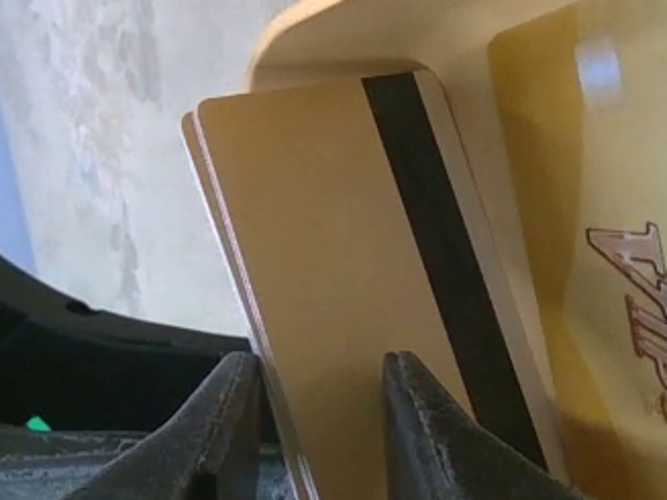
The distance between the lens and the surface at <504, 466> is 9.3 centimeters.
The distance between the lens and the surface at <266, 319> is 14.5 centimeters.
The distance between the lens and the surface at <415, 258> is 15.7 centimeters.
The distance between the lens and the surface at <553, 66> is 15.2 centimeters.
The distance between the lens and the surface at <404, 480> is 10.5 centimeters.
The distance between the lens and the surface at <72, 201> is 53.0 centimeters.
